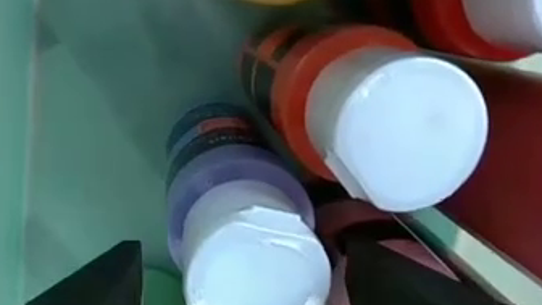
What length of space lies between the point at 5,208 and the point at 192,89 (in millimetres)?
81

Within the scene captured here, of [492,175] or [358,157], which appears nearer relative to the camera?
[358,157]

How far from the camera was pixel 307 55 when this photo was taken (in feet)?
0.364

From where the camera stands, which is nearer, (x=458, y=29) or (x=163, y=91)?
(x=458, y=29)

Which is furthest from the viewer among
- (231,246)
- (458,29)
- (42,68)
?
(42,68)

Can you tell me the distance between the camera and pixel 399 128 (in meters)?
0.090

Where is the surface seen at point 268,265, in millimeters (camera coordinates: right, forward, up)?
(-1, 90, -20)

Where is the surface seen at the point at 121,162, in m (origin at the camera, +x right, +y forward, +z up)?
(-0.054, 0.183, -0.003)

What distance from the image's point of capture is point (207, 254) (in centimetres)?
8.8

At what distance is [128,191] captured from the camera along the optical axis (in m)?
0.186

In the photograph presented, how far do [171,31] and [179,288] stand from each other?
0.293ft

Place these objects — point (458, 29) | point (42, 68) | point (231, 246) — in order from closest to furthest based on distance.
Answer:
point (231, 246) < point (458, 29) < point (42, 68)

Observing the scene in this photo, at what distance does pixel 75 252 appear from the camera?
0.188m

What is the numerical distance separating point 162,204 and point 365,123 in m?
0.118

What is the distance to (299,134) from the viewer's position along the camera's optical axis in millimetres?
111

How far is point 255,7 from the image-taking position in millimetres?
177

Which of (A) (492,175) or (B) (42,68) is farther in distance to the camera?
(B) (42,68)

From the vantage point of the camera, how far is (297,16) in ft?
0.588

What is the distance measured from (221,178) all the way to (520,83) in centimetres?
8.0

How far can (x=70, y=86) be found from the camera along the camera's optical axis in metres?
0.172

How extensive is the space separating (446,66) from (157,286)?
0.130m

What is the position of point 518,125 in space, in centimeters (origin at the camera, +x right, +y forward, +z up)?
(5.5, 12.5, 0.6)
